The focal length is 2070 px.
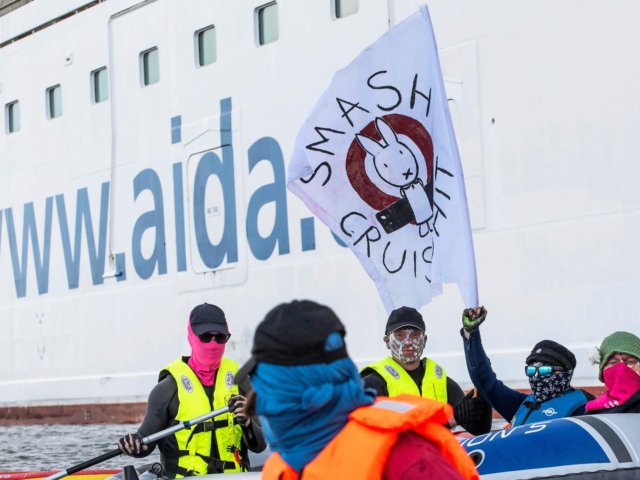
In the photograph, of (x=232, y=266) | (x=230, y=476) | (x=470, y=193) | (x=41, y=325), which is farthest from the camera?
(x=41, y=325)

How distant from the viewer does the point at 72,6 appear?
32.4 meters

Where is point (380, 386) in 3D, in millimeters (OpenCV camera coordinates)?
(290, 700, 9895)

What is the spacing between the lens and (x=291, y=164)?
30.8ft

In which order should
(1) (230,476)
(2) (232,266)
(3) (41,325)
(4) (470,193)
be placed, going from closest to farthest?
(1) (230,476) → (4) (470,193) → (2) (232,266) → (3) (41,325)

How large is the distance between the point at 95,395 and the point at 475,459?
2161cm

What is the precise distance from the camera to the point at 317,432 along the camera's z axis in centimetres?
339

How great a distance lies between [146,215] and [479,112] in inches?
326

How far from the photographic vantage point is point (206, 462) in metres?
9.32

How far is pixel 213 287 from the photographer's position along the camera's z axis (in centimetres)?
2663

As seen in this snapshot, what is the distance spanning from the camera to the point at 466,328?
27.9 ft

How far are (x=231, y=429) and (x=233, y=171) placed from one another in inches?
659

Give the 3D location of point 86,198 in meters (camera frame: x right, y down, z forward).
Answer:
(-3.45, -0.62, 30.64)

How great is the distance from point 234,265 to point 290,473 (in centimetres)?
2258

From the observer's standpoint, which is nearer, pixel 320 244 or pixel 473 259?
pixel 473 259

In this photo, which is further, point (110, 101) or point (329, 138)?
point (110, 101)

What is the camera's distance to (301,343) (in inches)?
130

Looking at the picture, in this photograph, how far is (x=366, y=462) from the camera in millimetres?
3240

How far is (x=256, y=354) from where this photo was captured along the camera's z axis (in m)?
3.37

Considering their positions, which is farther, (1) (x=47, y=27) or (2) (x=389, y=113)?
(1) (x=47, y=27)

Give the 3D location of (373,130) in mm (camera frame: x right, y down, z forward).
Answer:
(249, -512, 9724)

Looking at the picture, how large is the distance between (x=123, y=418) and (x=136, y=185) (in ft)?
10.7

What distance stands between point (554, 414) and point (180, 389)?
1682mm
